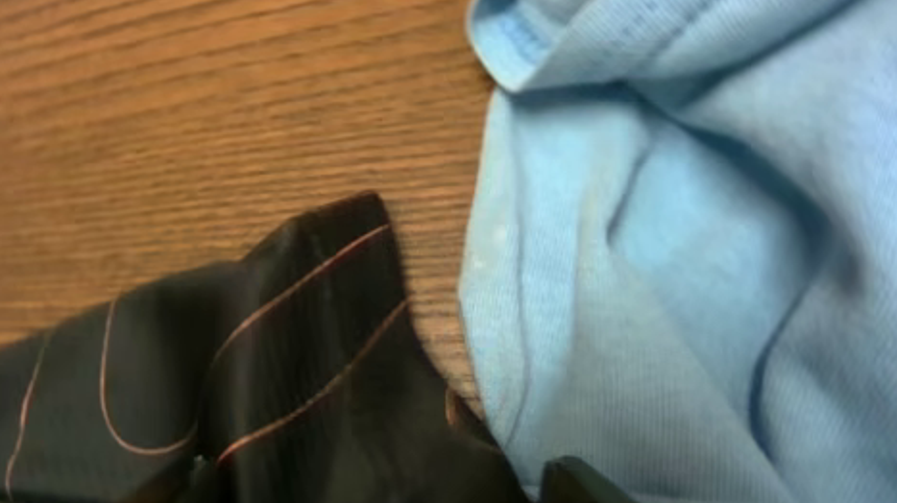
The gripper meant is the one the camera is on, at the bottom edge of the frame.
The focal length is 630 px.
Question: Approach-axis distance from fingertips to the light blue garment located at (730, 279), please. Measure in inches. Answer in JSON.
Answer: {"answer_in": 0.8}

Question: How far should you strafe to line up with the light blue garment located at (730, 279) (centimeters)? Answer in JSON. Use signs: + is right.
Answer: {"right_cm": 5.9}

